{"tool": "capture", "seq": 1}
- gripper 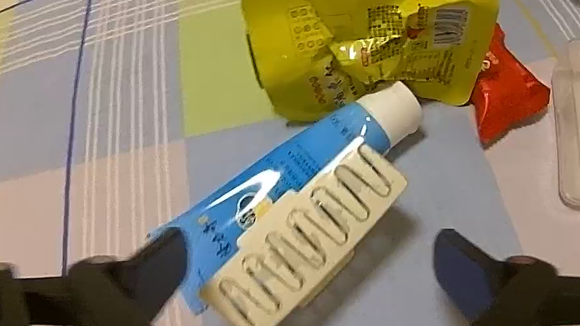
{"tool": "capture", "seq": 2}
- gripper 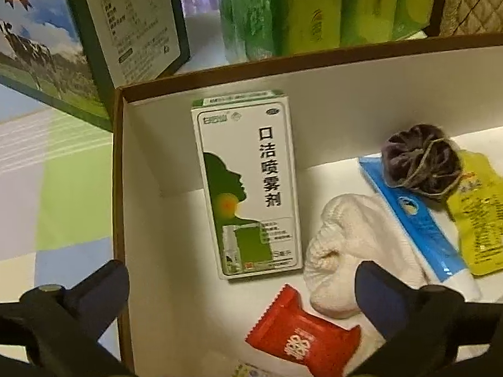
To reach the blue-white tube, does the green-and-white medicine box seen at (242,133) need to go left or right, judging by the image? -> Right.
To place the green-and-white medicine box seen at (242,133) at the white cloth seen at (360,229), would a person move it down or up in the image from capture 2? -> Down.
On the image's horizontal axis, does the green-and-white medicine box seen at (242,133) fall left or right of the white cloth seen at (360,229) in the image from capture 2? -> Left.
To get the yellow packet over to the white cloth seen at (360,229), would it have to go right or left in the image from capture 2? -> Left.
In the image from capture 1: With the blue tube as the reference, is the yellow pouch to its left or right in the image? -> Right.
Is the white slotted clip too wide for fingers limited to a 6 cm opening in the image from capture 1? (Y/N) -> N.
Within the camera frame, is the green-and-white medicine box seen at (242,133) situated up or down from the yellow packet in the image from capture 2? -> Up.
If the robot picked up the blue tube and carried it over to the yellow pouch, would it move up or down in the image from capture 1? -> Up.
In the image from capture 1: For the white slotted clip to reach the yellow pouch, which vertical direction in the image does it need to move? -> Up.
